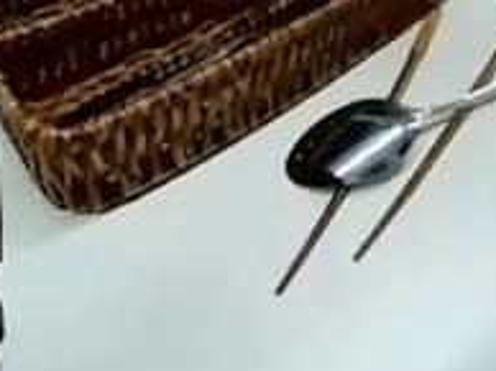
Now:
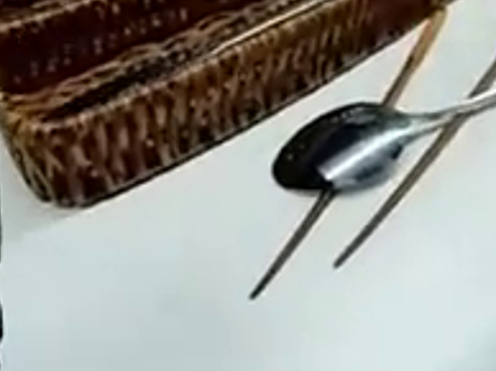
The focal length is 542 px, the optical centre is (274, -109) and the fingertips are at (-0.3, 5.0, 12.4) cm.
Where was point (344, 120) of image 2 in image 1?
[351, 117]
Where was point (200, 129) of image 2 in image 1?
[213, 130]
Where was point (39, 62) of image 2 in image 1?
[46, 68]
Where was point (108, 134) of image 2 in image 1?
[127, 138]
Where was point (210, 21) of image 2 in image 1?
[213, 24]
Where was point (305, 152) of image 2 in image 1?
[315, 150]
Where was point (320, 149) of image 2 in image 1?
[329, 147]
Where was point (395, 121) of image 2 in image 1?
[400, 117]
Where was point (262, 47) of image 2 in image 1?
[272, 47]
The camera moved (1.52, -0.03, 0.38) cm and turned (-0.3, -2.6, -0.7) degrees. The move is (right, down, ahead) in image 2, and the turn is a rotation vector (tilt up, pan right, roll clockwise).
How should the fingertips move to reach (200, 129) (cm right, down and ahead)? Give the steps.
In image 1: (213, 130)
Lens distortion: large, but it mostly cancels out here
Without the rotation = (213, 130) rotated by (0.3, 2.6, 0.7) degrees = (235, 125)
Parallax in x = 235 - 200 = 35 px
Pixels from centre = 235 - 274 = -39 px
Depth = (focal length * move right - pixels from centre * move ahead) / parallax = (542 * 1.52 - (-39) * 0.38) / 35 = (823.84 - (-14.82)) / 35 = 838.66 / 35 = 24.0 cm
Right of the camera: about -3.6 cm
Down from the camera: about 11.4 cm
Offset = (right, down, depth) - fingertips = (-3.6, 11.4, 24.0) - (-0.3, 5.0, 12.4) = (-3.3, 6.4, 11.6) cm
Between the fingers? no
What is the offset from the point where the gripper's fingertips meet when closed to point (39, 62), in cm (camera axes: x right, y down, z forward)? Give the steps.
In image 1: (46, 68)
Lens distortion: large, but it mostly cancels out here
Without the rotation = (46, 68) rotated by (0.3, 2.6, 0.7) degrees = (73, 59)
Parallax in x = 73 - 39 = 34 px
Pixels from centre = 73 - 274 = -201 px
Depth = (focal length * move right - pixels from centre * move ahead) / parallax = (542 * 1.52 - (-201) * 0.38) / 34 = (823.84 - (-76.38)) / 34 = 900.22 / 34 = 26.5 cm
Right of the camera: about -12.8 cm
Down from the camera: about 9.3 cm
Offset = (right, down, depth) - fingertips = (-12.8, 9.3, 26.5) - (-0.3, 5.0, 12.4) = (-12.5, 4.3, 14.1) cm
Between the fingers? no
